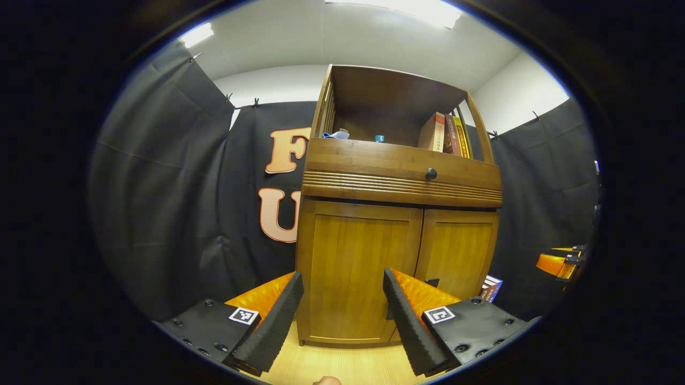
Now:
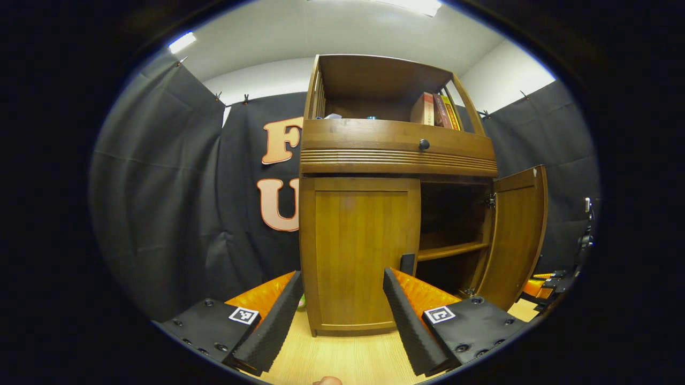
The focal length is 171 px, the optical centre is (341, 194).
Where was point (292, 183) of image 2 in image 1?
[294, 195]
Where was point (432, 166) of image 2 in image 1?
[436, 197]
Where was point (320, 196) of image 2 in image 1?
[320, 220]
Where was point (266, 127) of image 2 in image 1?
[273, 135]
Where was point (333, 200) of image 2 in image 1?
[333, 225]
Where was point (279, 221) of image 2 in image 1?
[277, 231]
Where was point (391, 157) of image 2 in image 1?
[396, 185]
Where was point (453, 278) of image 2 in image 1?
hidden
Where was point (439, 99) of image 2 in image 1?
[451, 120]
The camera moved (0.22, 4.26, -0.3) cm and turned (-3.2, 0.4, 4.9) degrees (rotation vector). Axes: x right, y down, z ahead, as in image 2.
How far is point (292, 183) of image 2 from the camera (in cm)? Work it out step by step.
Same point in image 1: (294, 195)
Lens distortion: small
With the camera's turn undone = (294, 195) rotated by (3.2, -0.4, -4.9) degrees = (293, 190)
Shift in y = 190 - 183 = 7 px, too small to triangulate
Depth by eye ~ 91.8 cm
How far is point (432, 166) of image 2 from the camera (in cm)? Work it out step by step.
Same point in image 1: (436, 197)
Lens distortion: too large to triangulate
Depth by eye ~ 37.3 cm
